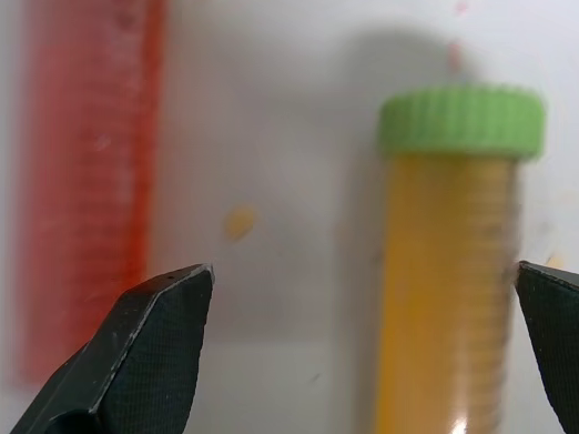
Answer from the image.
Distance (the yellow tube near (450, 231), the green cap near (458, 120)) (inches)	1
